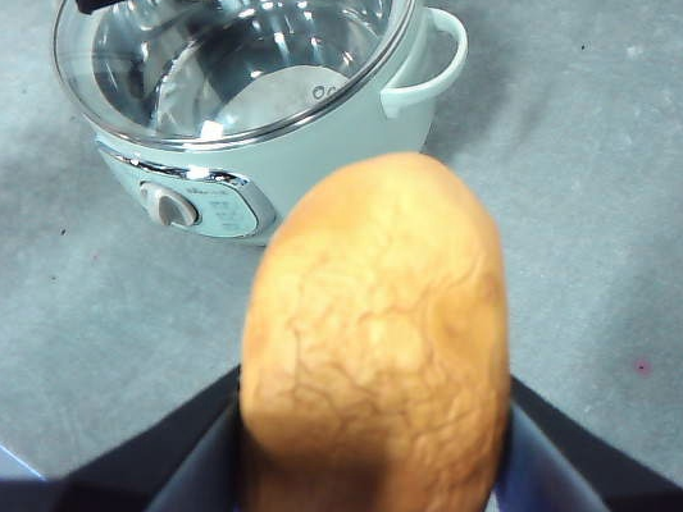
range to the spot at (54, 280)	48cm
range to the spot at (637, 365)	36cm
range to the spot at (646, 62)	46cm
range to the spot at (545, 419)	10cm
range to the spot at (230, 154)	33cm
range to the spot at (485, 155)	45cm
